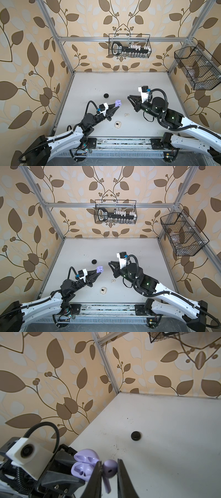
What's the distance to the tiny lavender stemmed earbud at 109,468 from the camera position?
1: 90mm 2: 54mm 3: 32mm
1
